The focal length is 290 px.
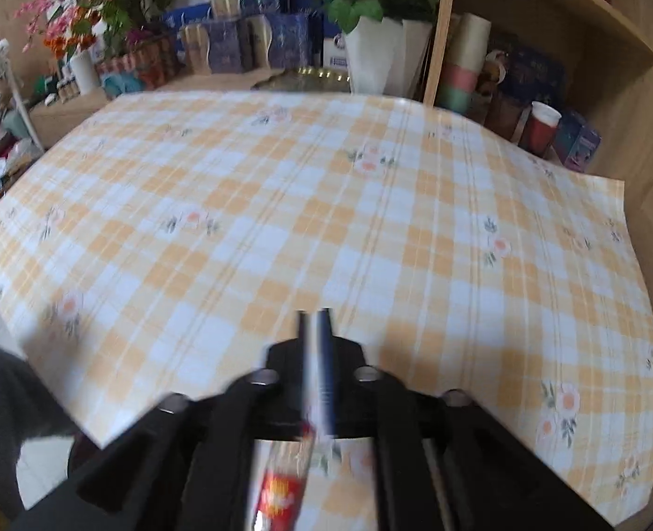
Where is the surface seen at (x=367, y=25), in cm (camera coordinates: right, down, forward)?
(7.1, -37.6, 33.5)

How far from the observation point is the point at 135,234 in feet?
0.83

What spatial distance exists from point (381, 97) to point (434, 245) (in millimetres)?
332

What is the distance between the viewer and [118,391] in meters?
0.16

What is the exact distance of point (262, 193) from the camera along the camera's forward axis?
0.29 meters

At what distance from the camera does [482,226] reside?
28.1 cm

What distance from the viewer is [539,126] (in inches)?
15.05

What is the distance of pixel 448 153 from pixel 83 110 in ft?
3.75

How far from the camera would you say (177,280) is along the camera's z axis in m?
0.23

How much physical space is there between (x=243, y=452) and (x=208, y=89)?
738mm

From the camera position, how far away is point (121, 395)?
0.16 metres

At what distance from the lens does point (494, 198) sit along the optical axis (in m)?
0.31

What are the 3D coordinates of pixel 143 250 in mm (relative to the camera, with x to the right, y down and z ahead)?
(-178, -12, 241)

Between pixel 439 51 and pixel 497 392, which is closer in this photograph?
pixel 497 392

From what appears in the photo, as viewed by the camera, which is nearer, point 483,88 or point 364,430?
point 364,430

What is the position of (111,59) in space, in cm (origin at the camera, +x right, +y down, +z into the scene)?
(-59.3, -56.6, 47.3)

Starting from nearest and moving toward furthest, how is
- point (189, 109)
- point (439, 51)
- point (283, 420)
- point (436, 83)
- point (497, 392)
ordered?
1. point (283, 420)
2. point (497, 392)
3. point (439, 51)
4. point (436, 83)
5. point (189, 109)

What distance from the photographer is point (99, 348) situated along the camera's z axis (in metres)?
0.18

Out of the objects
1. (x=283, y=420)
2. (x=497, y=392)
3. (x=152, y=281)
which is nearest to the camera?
(x=283, y=420)

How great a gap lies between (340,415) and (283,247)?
0.19 meters

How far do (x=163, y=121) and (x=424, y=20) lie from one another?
485 millimetres

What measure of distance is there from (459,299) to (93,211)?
0.42m

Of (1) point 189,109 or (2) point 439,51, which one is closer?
(2) point 439,51
